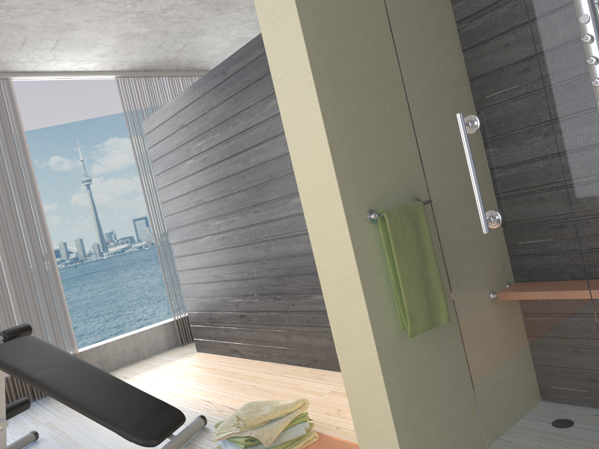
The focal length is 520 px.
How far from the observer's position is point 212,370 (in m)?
3.96

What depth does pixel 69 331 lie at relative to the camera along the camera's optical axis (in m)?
4.56

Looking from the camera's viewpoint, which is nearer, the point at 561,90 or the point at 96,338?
the point at 561,90

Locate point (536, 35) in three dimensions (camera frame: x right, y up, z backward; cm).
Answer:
(51, 41, -112)

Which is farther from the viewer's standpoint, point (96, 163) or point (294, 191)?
point (96, 163)

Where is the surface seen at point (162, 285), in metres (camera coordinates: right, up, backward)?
(-8.70, -3.90, -33.06)

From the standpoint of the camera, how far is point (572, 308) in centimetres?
118

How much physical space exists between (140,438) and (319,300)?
1287 millimetres

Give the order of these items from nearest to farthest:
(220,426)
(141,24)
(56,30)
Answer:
(220,426)
(56,30)
(141,24)

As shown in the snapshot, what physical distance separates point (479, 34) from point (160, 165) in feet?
12.2

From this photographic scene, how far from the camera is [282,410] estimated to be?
2287 mm

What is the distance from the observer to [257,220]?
359cm

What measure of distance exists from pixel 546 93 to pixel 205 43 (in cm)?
423

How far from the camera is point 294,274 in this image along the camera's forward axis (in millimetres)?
3382

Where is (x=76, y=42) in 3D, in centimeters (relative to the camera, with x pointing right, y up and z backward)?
(-180, 146, -418)

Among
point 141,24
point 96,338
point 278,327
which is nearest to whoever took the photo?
point 278,327

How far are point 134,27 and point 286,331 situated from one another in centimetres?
268

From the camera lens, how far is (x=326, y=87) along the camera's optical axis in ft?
5.46

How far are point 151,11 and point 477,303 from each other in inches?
139

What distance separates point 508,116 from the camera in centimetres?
120

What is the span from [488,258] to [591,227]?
26cm

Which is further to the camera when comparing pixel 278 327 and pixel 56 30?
pixel 56 30

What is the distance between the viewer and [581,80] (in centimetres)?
107
